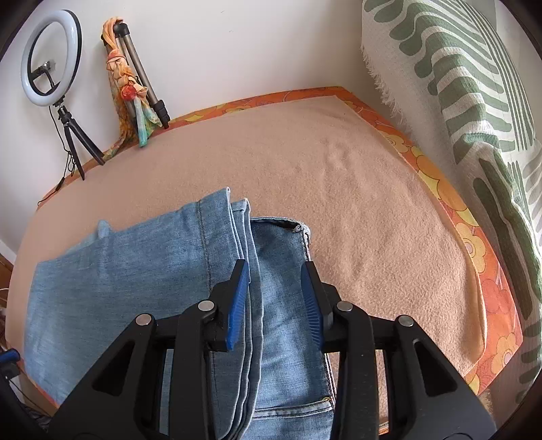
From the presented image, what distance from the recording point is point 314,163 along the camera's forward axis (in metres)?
0.270

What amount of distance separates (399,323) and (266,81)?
20.87 inches

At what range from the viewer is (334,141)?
0.972ft

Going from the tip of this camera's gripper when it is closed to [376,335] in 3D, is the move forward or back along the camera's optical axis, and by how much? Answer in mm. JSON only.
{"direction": "back", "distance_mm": 66}

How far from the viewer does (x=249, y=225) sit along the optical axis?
160mm

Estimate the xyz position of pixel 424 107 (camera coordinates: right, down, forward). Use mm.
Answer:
(277, -195, 268)

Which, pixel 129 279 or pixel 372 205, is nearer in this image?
pixel 129 279

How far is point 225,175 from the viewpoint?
27.8 cm

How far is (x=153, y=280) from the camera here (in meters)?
0.152

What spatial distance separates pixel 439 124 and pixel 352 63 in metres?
0.298

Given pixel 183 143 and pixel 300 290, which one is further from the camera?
pixel 183 143

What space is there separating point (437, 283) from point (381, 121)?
0.307 m

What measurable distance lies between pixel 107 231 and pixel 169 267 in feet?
0.463

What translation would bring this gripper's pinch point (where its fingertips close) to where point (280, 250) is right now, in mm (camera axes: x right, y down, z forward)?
(5, -10, 24)

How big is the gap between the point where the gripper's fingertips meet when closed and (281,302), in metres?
0.035

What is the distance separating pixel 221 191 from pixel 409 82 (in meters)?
0.391

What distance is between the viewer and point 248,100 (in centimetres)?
45.3

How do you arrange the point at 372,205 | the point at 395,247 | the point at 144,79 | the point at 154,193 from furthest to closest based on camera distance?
the point at 144,79 > the point at 154,193 > the point at 372,205 > the point at 395,247

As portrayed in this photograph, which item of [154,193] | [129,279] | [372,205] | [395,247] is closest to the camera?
[129,279]

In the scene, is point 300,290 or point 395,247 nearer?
point 300,290

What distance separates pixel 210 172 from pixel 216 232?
158 millimetres

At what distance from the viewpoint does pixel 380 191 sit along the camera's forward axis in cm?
22.6

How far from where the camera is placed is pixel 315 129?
12.68 inches

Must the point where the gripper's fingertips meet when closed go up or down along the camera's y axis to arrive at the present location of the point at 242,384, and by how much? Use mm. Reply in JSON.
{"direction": "down", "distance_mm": 71}

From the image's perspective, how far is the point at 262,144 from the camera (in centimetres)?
31.4

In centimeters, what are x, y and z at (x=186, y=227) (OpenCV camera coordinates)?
(-7.3, 1.1, 16.6)

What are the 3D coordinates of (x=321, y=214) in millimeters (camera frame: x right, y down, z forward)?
(52, 0, 218)
